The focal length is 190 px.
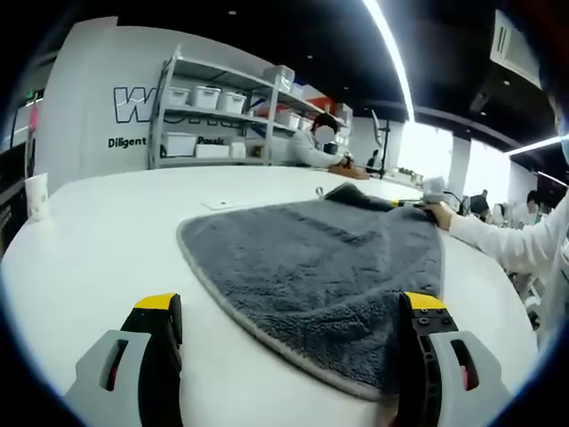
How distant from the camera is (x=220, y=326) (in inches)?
4.21

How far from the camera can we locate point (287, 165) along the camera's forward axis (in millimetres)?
1633

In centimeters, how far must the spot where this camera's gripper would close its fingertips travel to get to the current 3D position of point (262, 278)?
4.6

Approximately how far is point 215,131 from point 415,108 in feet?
17.11

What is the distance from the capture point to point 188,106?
1515 mm

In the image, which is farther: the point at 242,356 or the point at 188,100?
the point at 188,100

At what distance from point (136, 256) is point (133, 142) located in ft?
7.94

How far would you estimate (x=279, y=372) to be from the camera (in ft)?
0.26

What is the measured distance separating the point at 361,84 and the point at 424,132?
8.490ft

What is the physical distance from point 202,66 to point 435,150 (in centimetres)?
593.8

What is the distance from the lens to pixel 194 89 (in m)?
1.54

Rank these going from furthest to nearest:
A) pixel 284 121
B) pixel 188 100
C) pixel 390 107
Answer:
pixel 390 107 → pixel 284 121 → pixel 188 100

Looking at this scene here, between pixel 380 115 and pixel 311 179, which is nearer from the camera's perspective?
pixel 311 179

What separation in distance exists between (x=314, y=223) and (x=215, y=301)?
20.8 centimetres

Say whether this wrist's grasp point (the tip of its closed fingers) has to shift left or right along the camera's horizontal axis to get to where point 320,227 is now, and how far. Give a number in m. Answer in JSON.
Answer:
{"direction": "right", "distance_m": 0.053}

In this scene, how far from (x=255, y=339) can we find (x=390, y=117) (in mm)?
6289

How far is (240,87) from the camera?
2359mm

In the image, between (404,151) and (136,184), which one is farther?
(404,151)

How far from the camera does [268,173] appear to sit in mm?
849

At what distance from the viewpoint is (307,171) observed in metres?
1.20

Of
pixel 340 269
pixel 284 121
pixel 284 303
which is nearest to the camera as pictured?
pixel 284 303

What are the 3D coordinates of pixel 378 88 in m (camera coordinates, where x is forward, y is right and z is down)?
(3.380, 2.133, -2.959)

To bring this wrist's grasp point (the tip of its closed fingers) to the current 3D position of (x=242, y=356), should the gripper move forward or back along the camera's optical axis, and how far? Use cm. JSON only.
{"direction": "back", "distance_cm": 3.7}

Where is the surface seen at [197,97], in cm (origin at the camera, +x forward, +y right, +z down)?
(154.1, -95.2, -121.7)

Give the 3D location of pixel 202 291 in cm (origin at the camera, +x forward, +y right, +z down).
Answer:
(13.5, -7.1, 6.5)

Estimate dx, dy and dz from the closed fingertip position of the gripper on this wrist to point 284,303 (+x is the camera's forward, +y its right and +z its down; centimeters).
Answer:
(1.1, -0.1, 2.0)

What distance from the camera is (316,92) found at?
399.3cm
